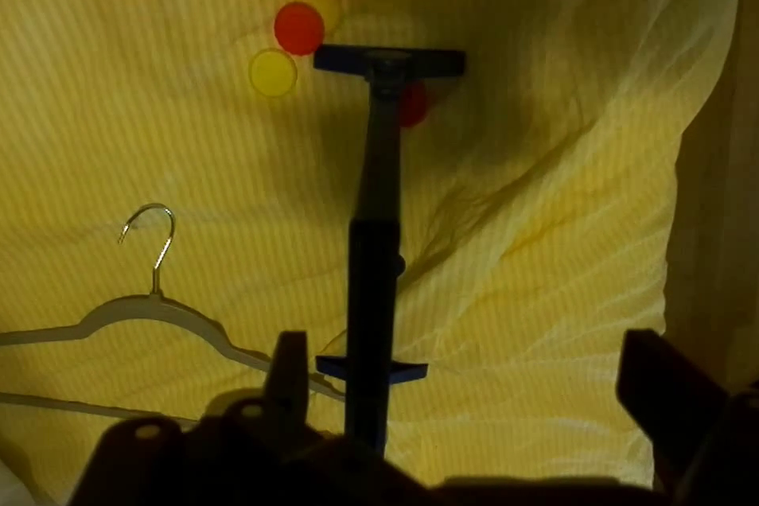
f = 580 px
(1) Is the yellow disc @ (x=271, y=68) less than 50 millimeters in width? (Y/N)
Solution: Y.
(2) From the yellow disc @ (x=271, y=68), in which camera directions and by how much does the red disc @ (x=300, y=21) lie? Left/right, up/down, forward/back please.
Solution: 20 millimeters to the right, 24 millimeters up, 14 millimeters back.
